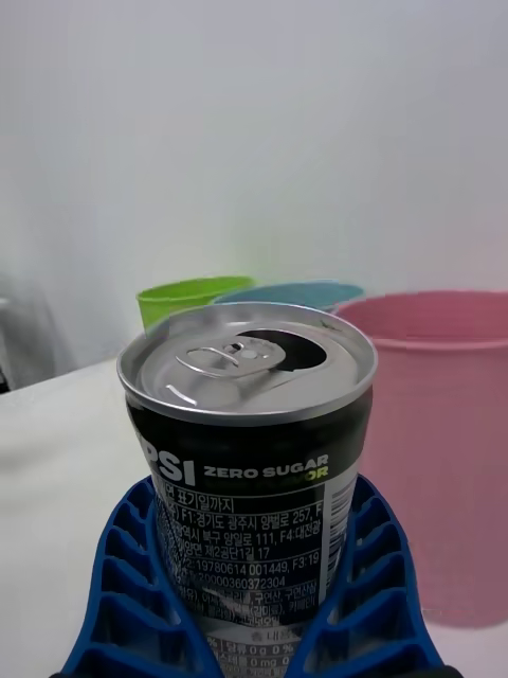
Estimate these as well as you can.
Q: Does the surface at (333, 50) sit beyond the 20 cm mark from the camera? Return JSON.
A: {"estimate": true}
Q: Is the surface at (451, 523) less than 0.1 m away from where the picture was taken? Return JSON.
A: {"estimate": false}
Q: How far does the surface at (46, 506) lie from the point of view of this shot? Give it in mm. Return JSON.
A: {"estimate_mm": 501}
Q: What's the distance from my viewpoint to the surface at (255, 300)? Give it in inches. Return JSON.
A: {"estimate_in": 19.8}
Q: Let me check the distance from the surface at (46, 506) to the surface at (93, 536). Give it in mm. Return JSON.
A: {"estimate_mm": 100}
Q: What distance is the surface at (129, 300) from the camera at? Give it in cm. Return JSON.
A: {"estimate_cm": 94.2}
